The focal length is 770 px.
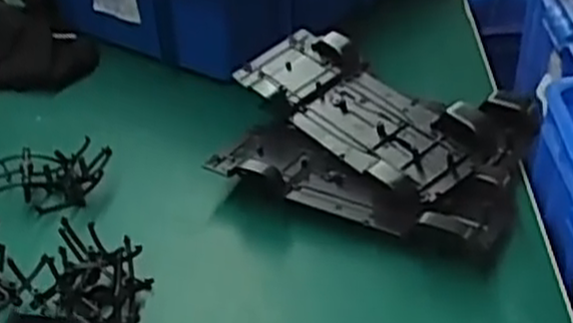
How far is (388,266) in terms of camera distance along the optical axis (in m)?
0.47

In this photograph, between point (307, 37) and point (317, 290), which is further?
point (307, 37)

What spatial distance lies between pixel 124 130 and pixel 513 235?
34.8 cm

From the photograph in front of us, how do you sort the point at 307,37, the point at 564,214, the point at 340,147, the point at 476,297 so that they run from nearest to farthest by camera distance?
the point at 476,297 → the point at 340,147 → the point at 307,37 → the point at 564,214

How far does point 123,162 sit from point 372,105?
0.674 ft

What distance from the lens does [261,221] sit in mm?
518

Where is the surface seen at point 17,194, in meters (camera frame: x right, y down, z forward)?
(-0.194, 0.023, 0.540)

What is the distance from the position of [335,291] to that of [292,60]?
210 mm

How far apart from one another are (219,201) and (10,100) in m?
0.27

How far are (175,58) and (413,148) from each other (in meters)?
0.29

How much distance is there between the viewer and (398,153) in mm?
512

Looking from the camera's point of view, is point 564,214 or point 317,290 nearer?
point 317,290

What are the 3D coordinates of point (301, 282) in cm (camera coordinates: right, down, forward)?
(0.9, 7.3, 46.8)

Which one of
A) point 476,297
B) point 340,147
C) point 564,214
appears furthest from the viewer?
point 564,214

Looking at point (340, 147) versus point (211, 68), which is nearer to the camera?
point (340, 147)

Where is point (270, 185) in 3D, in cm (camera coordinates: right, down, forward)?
(-1.0, 1.6, 51.4)

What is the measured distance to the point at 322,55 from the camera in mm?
591

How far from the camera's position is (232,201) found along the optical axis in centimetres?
53.7

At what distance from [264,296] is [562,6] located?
938mm

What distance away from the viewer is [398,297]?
0.45 m

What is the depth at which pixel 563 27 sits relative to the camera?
1.25 m

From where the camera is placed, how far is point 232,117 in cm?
64.7

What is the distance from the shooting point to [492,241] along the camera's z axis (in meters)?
0.47
